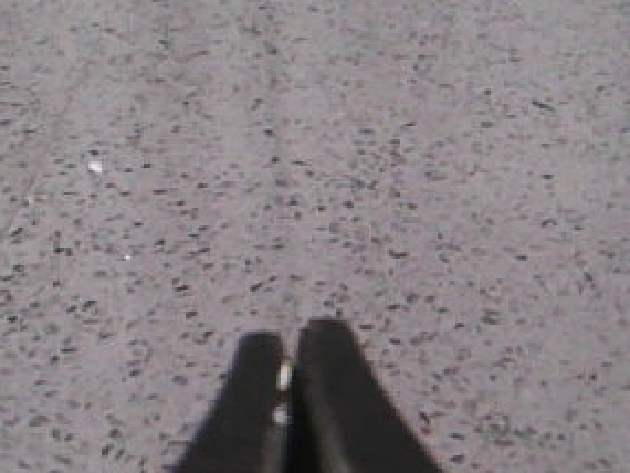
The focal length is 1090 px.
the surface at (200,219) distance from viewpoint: 9.5 inches.
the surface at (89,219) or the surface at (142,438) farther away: The surface at (89,219).
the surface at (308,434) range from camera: 3.6 inches.
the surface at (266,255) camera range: 9.2 inches.
